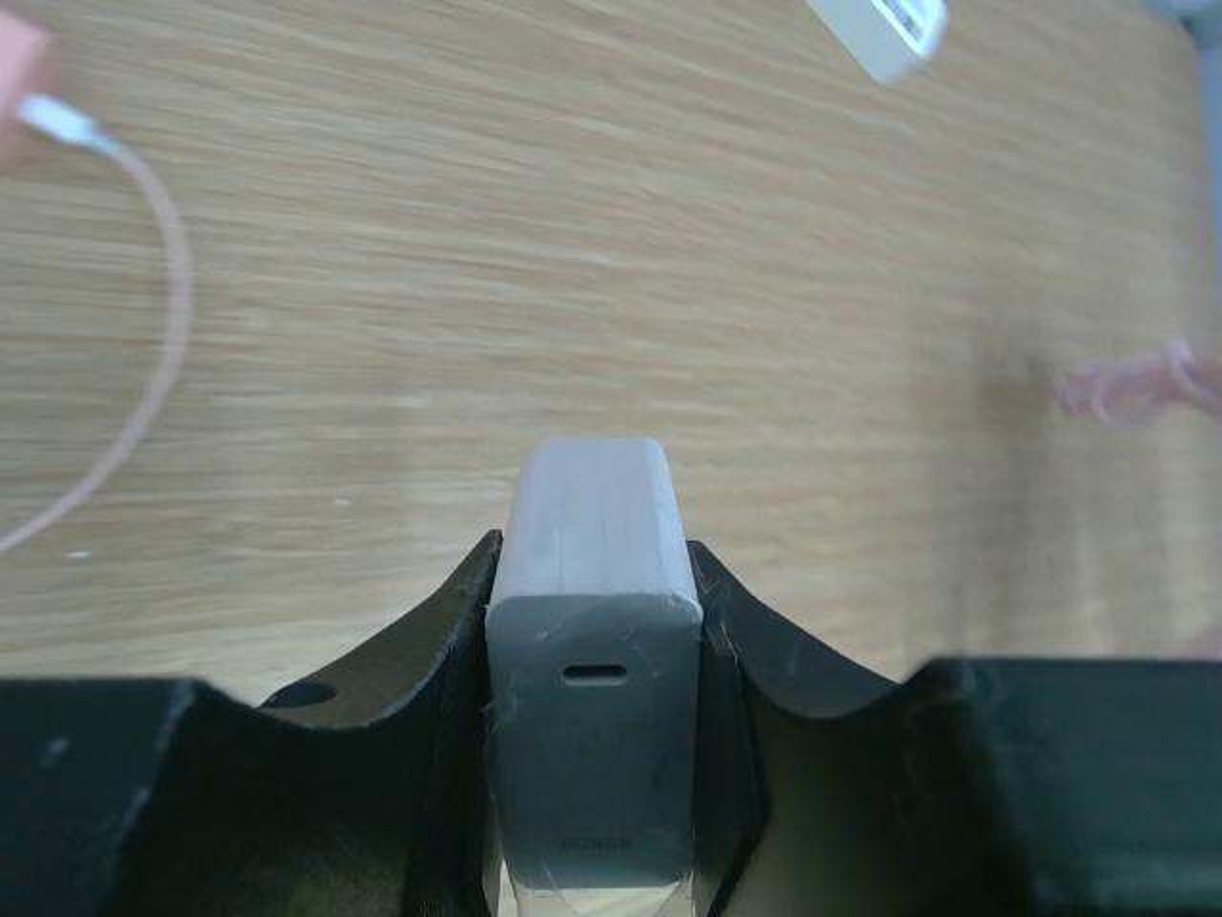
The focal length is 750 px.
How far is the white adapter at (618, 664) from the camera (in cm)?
10.1
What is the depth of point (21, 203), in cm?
23.8
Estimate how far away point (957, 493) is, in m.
0.45
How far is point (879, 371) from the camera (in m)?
0.43
